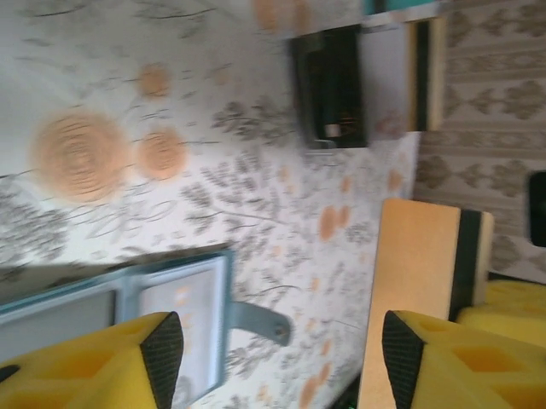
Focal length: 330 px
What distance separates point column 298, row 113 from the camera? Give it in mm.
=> 288 millimetres
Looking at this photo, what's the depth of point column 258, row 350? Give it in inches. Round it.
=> 11 inches
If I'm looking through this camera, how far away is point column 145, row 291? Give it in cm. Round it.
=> 17 centimetres
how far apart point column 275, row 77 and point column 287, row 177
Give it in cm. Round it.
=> 8 centimetres
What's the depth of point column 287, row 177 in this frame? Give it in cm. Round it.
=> 29 centimetres
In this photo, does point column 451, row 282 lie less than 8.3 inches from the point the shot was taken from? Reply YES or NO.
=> YES
